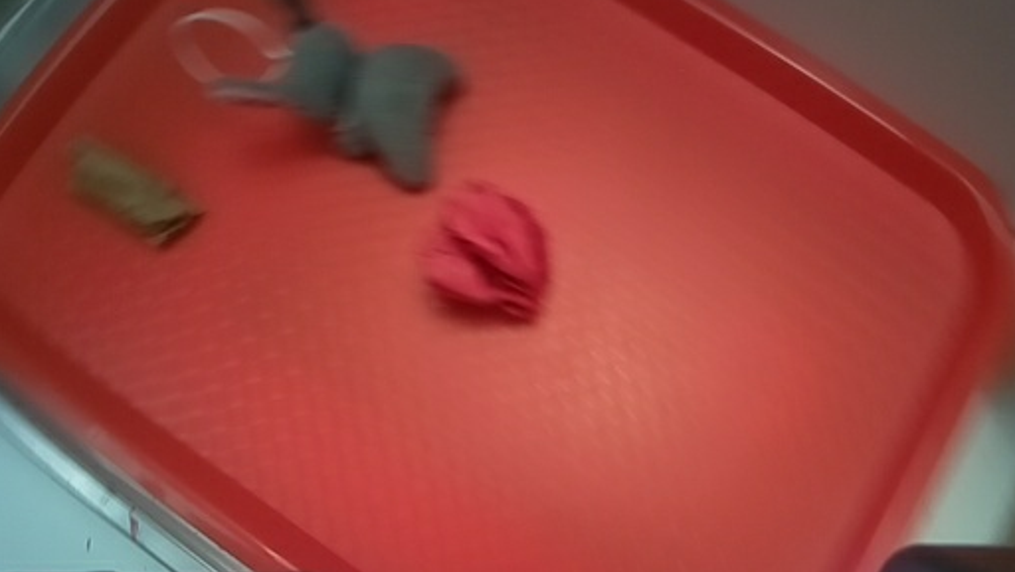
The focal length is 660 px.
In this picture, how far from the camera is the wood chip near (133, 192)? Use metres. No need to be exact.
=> about 0.28 metres
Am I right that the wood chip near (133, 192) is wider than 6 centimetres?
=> no
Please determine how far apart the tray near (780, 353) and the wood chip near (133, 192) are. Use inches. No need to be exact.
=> about 12 inches
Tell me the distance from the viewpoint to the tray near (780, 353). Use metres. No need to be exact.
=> about 0.29 metres
